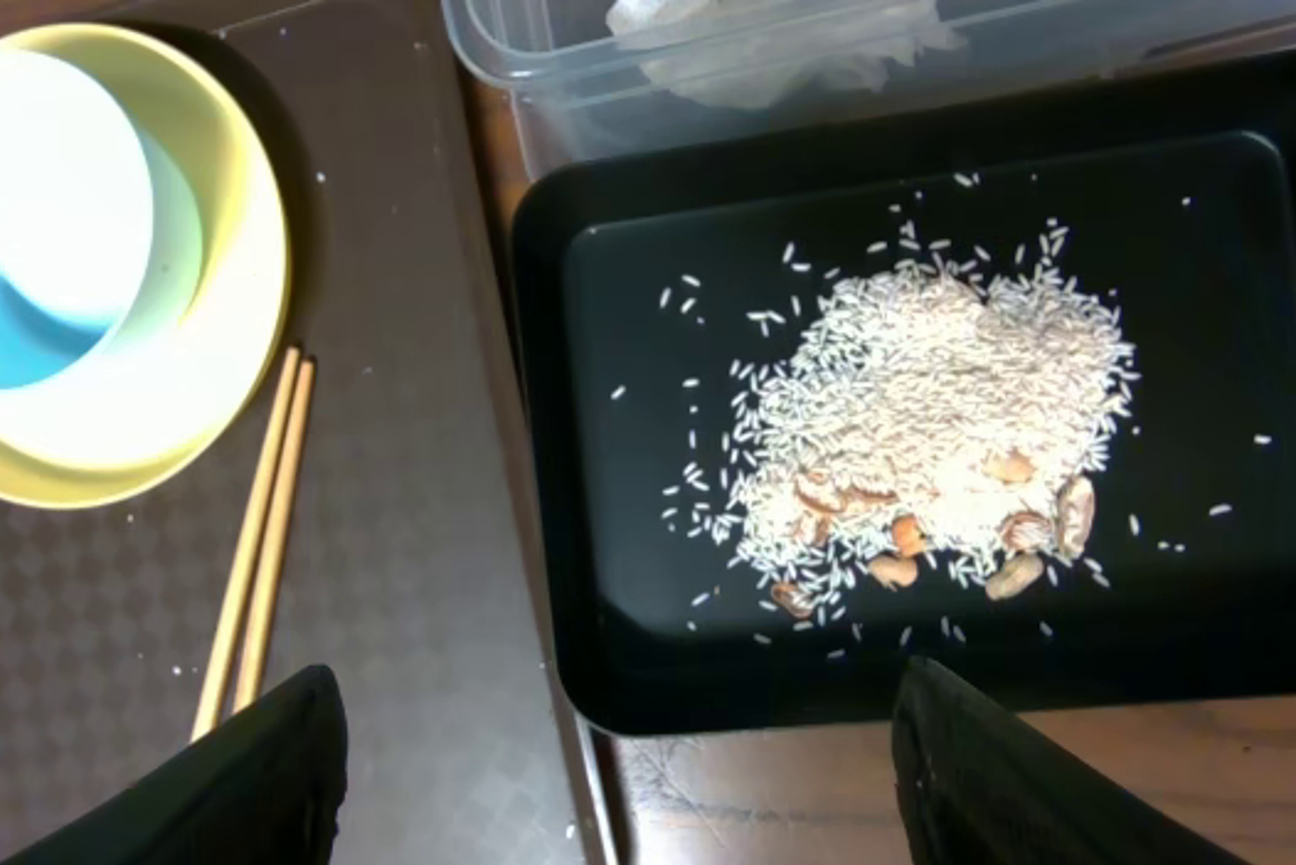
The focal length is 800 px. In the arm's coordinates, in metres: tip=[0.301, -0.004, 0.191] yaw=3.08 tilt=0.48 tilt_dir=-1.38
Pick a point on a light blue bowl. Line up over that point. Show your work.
Light blue bowl: at (6, 193)
Spot straight below the gripper: (677, 555)
Gap right in the image ≈ -0.267 m
Gap up in the image ≈ 0.140 m
Image right, in the arm's axes = (cos(yaw), sin(yaw)) = (cos(3.08), sin(3.08)) = (-0.998, 0.062)
Image up, in the arm's axes = (-sin(yaw), cos(yaw)) = (-0.062, -0.998)
Move = gap right × image right + gap up × image up = -0.267 × (-0.998, 0.062) + 0.140 × (-0.062, -0.998) = (0.258, -0.156) m
Target = tip + move = (0.301, -0.004) + (0.258, -0.156) = (0.559, -0.160) m
Length of the move = √(0.258² + (-0.156)²) = 0.301 m
Lined up before the move (within 0.02 m)? 0.301 ≥ 0.02, so no
